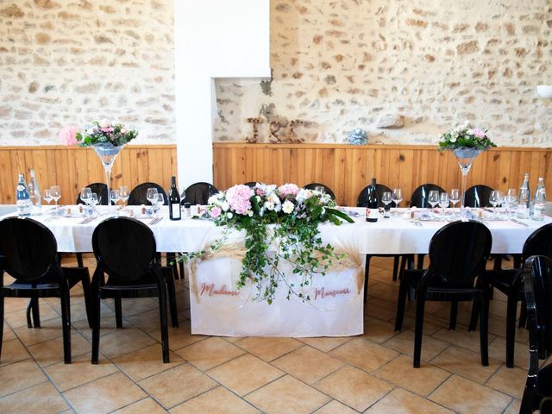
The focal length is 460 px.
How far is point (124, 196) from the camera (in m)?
3.65
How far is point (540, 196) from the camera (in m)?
3.47
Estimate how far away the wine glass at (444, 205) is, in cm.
357.6
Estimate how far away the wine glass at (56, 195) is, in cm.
372.9
